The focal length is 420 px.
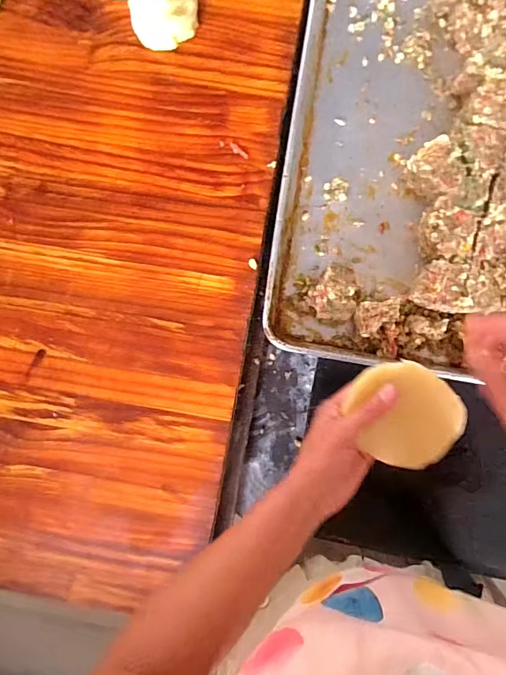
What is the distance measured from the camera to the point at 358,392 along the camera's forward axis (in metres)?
0.363

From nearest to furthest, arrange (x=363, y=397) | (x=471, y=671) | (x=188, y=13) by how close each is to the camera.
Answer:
1. (x=471, y=671)
2. (x=363, y=397)
3. (x=188, y=13)

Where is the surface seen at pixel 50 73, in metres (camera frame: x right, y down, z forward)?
(-0.242, -0.317, 0.533)

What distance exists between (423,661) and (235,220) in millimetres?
440

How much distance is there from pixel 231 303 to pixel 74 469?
0.277 meters

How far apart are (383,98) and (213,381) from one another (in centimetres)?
40.8

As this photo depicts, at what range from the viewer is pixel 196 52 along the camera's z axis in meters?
0.502

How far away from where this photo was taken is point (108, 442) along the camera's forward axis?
1.717 feet

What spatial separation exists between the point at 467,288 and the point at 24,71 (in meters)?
0.584

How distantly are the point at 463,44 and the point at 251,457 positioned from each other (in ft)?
1.890

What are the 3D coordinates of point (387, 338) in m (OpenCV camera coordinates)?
(0.162, 0.001, 0.499)

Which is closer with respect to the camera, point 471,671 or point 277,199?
point 471,671

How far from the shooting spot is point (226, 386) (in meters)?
0.503

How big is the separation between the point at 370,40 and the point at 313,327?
36.2cm

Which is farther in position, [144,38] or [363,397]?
[144,38]

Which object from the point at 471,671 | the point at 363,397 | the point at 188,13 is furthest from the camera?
the point at 188,13

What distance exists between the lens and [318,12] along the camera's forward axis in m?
0.494

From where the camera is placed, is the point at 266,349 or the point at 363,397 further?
the point at 266,349

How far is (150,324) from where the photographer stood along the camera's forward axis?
51.4cm

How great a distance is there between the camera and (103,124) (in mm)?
517

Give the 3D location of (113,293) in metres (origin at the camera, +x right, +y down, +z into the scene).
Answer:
(-0.166, -0.053, 0.521)

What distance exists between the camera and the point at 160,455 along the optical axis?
0.516 meters

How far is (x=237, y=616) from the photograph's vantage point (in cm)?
33.6
